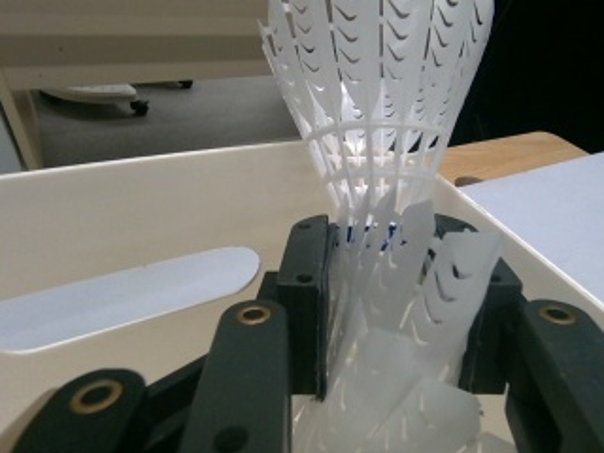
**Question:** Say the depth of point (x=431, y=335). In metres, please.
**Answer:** 0.074 metres

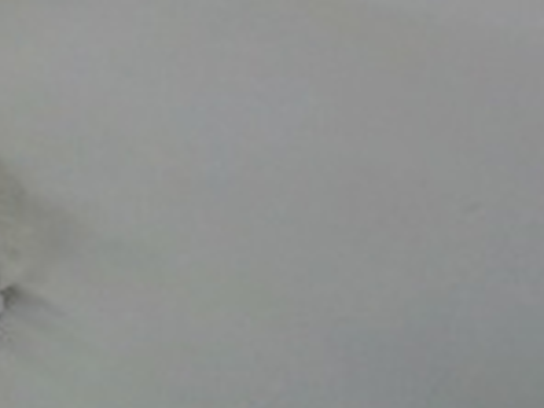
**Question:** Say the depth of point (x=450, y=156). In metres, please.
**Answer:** 0.276 metres

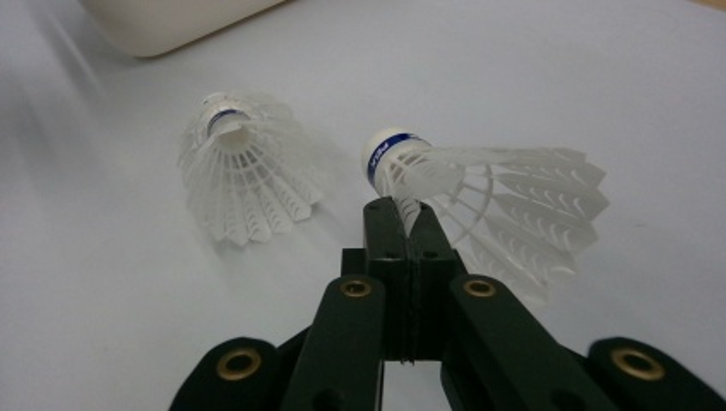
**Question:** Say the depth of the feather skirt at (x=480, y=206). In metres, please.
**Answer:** 0.121 metres

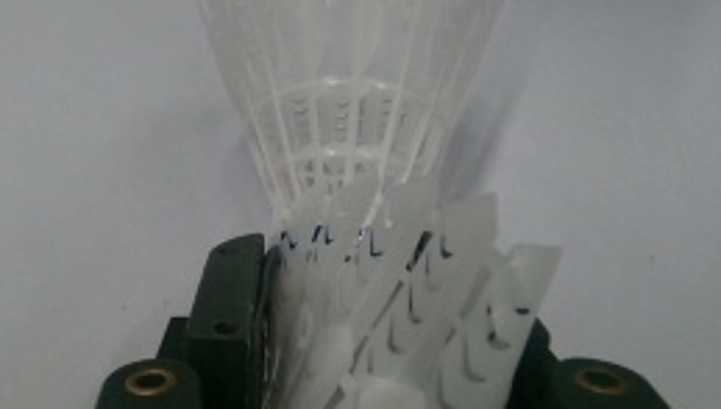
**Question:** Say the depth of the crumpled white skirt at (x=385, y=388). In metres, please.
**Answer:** 0.075 metres

